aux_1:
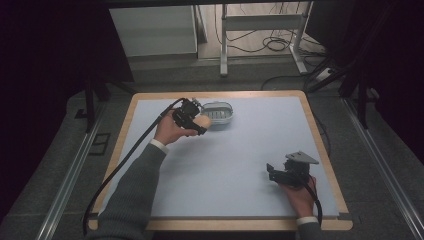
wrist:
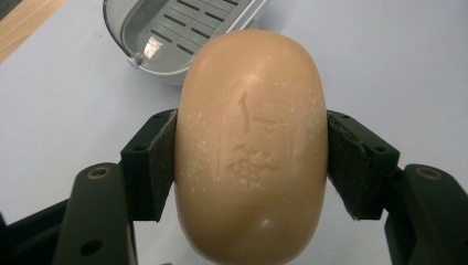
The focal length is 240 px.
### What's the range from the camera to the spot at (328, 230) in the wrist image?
7.1 inches

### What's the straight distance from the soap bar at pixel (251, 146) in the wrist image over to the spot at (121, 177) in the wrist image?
1.6 inches

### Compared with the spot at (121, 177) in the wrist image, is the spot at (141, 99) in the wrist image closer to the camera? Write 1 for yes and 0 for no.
0

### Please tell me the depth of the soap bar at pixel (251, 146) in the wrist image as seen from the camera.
3.2 inches

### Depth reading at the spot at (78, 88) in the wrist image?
8.4 inches

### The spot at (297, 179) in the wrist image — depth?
3.2 inches

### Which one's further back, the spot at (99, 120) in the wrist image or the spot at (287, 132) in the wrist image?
the spot at (99, 120) in the wrist image

